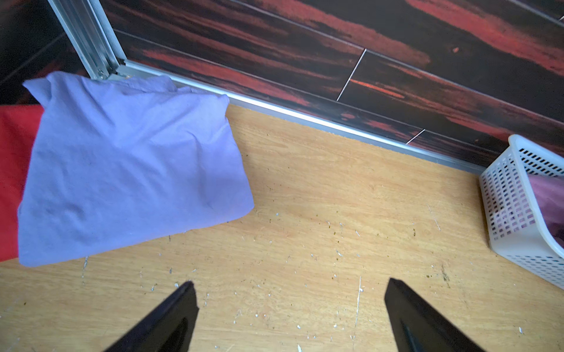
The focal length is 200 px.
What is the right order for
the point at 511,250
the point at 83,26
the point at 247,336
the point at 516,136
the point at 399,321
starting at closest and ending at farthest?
the point at 399,321
the point at 247,336
the point at 83,26
the point at 511,250
the point at 516,136

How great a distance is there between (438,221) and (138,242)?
499 millimetres

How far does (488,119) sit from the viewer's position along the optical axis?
15.91 inches

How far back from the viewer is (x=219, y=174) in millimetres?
263

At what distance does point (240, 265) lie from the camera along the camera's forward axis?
10.42 inches

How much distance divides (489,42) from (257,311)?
0.482m

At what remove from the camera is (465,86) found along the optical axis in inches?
13.93

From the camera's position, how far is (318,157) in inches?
15.49

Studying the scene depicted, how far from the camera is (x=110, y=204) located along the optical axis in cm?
21.2

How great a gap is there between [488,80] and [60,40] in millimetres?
699

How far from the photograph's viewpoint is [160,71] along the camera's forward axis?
15.82 inches

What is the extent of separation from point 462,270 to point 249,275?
1.243 ft

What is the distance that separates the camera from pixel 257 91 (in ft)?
1.381

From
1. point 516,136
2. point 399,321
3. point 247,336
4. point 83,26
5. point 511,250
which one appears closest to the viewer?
point 399,321

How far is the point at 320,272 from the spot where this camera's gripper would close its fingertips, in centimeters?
21.4

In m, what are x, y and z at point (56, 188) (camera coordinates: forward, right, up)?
(0.200, -0.234, -0.010)

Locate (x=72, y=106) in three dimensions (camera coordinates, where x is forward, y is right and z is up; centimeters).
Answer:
(21.8, -23.8, 7.4)

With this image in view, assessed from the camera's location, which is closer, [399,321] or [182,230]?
[399,321]

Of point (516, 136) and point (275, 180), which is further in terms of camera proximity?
point (516, 136)

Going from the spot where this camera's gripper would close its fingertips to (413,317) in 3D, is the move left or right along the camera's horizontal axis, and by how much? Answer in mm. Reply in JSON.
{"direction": "right", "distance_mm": 43}

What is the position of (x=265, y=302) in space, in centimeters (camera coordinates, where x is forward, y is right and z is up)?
(25.1, -2.7, -15.0)

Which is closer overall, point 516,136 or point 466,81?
point 466,81

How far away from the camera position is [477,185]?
48.3cm

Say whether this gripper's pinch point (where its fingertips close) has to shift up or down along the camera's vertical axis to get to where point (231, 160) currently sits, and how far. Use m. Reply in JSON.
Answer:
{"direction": "up", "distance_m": 0.073}

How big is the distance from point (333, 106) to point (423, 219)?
0.280m

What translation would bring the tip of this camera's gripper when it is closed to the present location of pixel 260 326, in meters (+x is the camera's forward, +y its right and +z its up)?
(0.144, -0.031, -0.119)

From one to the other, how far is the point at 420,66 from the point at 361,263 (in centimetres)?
32.5
